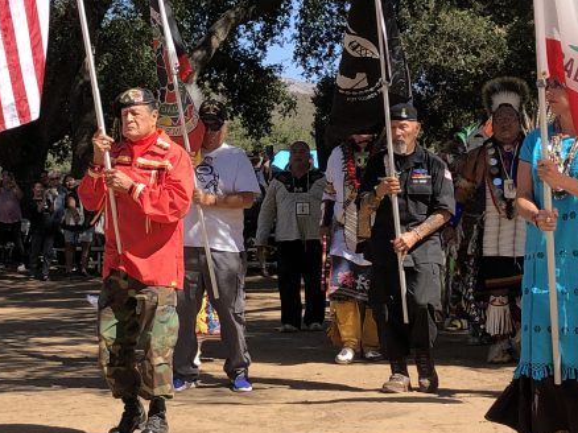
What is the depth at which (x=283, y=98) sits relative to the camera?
3343cm

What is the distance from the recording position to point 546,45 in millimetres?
7422

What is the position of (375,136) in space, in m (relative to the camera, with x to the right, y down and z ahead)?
(0.63, -0.58, 11.19)

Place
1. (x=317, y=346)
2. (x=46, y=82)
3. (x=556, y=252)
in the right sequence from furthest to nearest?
(x=46, y=82) > (x=317, y=346) > (x=556, y=252)

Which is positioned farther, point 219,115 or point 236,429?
point 219,115

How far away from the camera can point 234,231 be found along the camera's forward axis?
10.5 metres

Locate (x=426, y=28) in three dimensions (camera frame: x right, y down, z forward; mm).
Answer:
(2858, -3908, 31779)

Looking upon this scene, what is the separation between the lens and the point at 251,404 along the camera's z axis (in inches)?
389

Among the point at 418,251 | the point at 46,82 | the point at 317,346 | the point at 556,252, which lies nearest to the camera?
the point at 556,252

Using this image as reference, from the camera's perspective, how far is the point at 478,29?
31.5 m

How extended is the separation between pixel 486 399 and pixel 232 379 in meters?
1.73

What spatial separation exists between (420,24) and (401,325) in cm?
2205

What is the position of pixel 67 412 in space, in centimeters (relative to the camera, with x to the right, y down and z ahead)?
(-140, 124, 963)

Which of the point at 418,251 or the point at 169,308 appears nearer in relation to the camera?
the point at 169,308

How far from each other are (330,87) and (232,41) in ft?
7.87

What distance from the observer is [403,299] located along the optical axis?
10.1 meters

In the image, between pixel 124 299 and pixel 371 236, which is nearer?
pixel 124 299

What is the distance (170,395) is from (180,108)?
290cm

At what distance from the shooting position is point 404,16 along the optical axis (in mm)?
31195

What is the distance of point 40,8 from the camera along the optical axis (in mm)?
7901

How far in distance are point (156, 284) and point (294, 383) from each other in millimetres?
3172

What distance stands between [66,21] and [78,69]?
0.99 metres

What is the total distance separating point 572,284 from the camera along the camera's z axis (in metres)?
7.47
